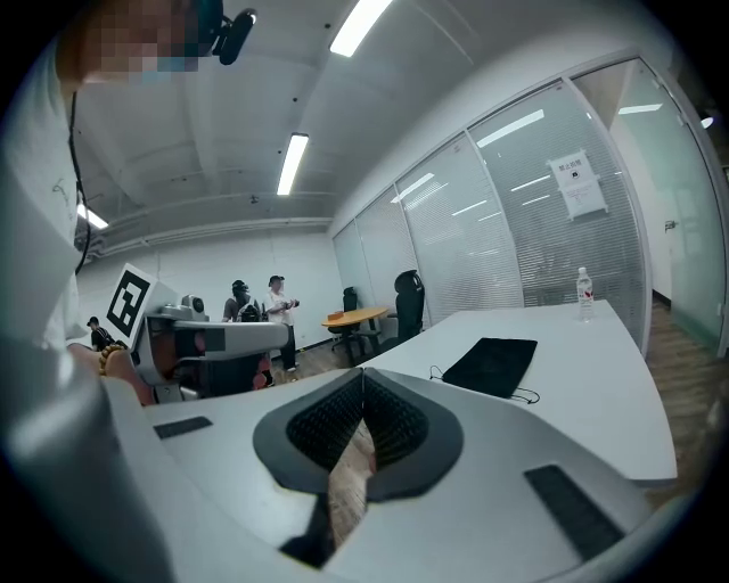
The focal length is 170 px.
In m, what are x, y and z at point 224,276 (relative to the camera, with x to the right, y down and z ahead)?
(-2.750, -0.226, 2.819)

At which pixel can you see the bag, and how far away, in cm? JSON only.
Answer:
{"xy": [493, 364], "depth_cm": 45.9}

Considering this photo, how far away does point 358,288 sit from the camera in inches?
134.24

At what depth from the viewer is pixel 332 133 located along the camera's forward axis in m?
2.112

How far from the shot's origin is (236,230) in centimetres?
266.5

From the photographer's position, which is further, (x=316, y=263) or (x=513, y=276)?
(x=316, y=263)

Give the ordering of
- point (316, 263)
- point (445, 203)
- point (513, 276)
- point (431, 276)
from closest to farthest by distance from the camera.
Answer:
point (513, 276)
point (445, 203)
point (431, 276)
point (316, 263)

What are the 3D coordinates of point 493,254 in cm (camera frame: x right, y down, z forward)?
(115.7, -30.0, 133.2)

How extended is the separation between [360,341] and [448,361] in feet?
7.476

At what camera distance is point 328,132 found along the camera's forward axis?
6.829 feet

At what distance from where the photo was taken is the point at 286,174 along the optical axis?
198.4 centimetres

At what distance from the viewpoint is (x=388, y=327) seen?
8.968ft

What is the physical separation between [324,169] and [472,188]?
8.963 feet

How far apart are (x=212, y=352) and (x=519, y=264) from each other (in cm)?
178.5

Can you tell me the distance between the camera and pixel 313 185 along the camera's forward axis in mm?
3270

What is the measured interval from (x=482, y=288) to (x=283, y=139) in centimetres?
338.2

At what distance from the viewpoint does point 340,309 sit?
12.943 ft

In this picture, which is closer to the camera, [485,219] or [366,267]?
[485,219]
